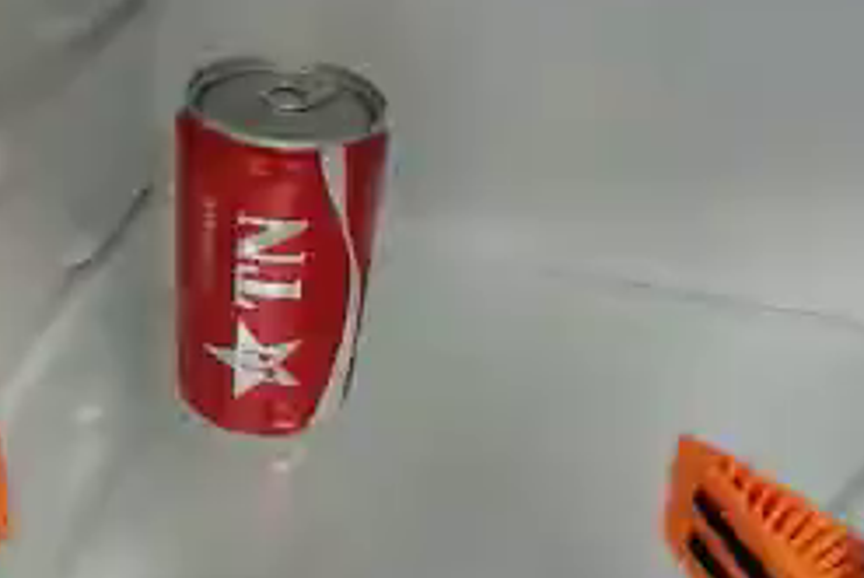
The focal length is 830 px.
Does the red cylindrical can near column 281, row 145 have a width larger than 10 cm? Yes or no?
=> No
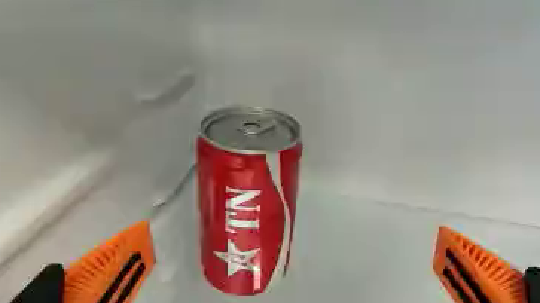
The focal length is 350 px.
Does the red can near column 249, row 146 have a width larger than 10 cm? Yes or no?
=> No
